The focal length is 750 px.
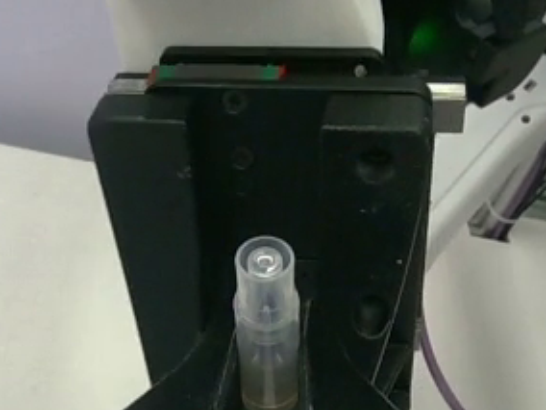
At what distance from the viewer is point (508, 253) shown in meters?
0.83

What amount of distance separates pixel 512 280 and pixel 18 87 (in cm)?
54.0

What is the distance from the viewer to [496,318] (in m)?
0.74

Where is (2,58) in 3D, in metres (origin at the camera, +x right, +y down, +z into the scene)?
(-0.250, -0.135, 0.713)

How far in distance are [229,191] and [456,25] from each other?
0.455 feet

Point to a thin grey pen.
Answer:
(268,322)

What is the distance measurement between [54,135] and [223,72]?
64.4 cm

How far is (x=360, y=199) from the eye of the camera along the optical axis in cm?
15.0

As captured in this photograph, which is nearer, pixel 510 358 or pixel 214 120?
pixel 214 120

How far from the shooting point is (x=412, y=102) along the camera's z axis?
148mm

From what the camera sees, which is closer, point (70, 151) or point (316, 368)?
point (316, 368)

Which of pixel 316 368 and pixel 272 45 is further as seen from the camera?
pixel 272 45

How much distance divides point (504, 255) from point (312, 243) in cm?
70.4

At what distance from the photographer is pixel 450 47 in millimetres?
269

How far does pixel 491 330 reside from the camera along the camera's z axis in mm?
723

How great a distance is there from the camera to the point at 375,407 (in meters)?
0.09

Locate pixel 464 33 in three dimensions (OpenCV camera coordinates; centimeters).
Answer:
(6.8, -6.1, 26.5)

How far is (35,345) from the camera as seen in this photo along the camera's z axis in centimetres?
56.7
